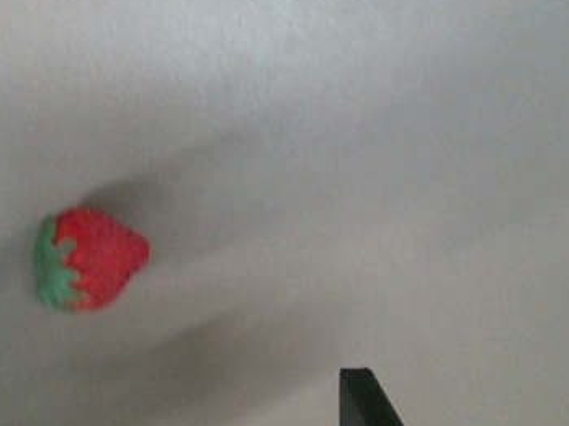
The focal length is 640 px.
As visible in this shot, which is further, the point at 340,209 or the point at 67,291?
the point at 340,209

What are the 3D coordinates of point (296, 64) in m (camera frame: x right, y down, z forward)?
(0.004, -0.051, 0.216)

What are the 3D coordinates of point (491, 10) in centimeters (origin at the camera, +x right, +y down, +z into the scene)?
(7.2, -7.2, 22.7)

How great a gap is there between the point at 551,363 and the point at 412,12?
145mm

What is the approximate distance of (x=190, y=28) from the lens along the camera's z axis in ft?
0.673

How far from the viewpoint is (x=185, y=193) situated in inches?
8.55

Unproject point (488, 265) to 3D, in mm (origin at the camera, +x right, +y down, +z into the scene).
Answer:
(74, 18, 248)

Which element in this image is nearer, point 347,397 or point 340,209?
point 347,397

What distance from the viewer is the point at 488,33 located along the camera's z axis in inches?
9.00

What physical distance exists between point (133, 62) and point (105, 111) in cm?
1.9

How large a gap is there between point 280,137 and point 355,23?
4.7cm

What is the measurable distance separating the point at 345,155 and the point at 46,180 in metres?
0.104

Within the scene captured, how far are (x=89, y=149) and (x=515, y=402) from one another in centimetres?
18.8

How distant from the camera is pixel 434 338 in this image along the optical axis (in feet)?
0.818

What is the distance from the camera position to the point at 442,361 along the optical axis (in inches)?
9.93

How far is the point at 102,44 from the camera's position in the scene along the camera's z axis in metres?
0.200

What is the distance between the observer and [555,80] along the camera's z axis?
0.781 ft

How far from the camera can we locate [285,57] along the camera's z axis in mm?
214

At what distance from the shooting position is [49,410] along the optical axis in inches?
8.79

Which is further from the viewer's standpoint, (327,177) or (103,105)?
(327,177)

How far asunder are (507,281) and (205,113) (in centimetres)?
13.0

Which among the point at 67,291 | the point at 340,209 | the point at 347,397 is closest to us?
the point at 347,397

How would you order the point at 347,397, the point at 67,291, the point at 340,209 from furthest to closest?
the point at 340,209
the point at 67,291
the point at 347,397
